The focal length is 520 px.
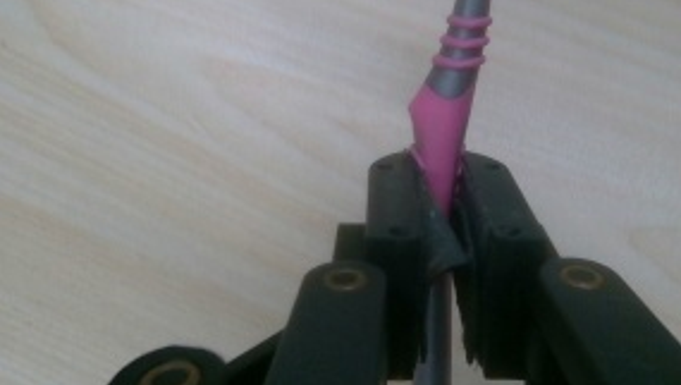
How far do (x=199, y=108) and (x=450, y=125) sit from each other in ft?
0.375

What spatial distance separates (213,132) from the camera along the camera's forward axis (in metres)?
0.173

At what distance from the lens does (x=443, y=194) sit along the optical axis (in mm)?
84

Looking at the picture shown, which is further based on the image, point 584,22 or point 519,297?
point 584,22

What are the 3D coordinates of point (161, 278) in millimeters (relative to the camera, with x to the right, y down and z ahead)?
(-57, 27, 173)

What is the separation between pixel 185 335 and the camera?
0.561 feet

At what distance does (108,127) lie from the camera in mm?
179

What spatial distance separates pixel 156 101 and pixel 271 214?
0.179 feet

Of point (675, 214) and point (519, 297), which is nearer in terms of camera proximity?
point (519, 297)

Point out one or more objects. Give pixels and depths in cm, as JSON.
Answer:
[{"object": "table", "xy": [123, 53], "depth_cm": 17.9}, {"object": "toothbrush", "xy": [443, 120], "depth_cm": 8.0}]

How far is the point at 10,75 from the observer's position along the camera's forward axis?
0.186m

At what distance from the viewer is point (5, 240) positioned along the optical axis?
183 millimetres

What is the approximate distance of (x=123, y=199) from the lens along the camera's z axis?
0.580ft

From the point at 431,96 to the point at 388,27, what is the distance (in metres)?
0.093

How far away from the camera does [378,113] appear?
164mm

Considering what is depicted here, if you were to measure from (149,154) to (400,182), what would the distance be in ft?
0.394

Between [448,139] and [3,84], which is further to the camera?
[3,84]

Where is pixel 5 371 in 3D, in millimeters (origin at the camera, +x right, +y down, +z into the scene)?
(-107, 57, 180)
